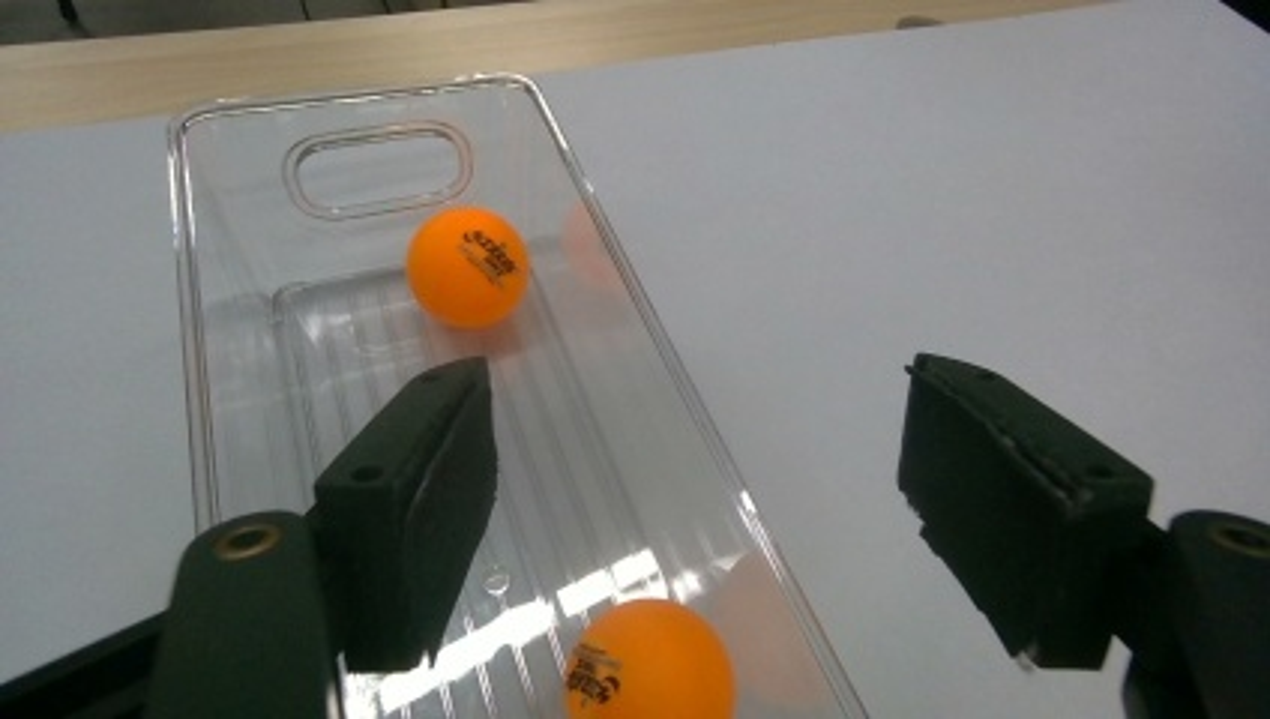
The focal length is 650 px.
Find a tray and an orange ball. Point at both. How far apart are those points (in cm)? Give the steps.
Tray: pixel (333, 346), depth ≈ 21.7 cm
Orange ball: pixel (465, 256), depth ≈ 20.2 cm
Difference across the image ≈ 5.6 cm
Depth difference = 21.7 - 20.2 = 1.5 cm
Total distance = √(difference across the image² + depth difference²) = √(5.6² + 1.5²) = 5.8 cm
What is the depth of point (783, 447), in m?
0.221
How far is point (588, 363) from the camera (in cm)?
22.8
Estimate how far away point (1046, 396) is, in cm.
25.2
